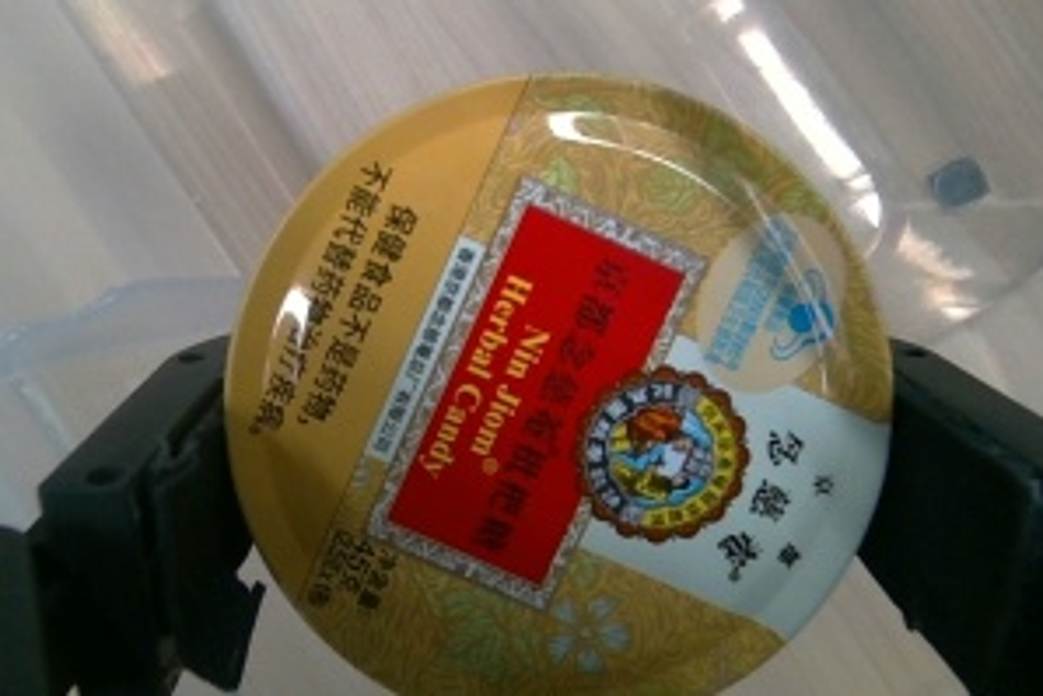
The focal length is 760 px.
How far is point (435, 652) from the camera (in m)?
0.075
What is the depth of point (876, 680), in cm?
18.0
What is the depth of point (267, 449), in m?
0.075
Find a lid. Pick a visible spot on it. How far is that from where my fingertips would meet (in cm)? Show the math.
Where the fingertips would meet: at (534, 362), depth ~ 11.2 cm
Lid: at (561, 379), depth ~ 7.3 cm
Ahead = object depth - fingertip depth = 7.3 - 11.2 = -3.9 cm
Right of the fingertips ~ -0.1 cm
Down from the fingertips ~ -0.1 cm
Total distance = sqrt(ahead**2 + right**2 + down**2) = sqrt((-3.9)**2 + (-0.1)**2 + (-0.1)**2) = 3.9 cm
